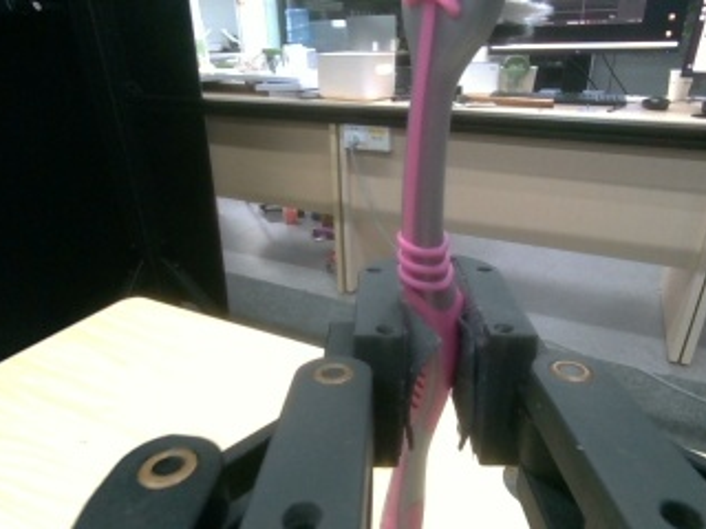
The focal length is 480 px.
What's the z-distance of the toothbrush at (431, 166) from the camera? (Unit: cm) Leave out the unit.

7.5

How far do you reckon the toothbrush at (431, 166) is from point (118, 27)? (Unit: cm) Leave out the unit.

147.2

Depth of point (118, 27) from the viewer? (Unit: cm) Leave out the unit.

126.9

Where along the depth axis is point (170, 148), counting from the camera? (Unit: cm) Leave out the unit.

134.9

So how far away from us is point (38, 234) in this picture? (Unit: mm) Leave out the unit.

1310

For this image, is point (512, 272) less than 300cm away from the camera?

Yes.

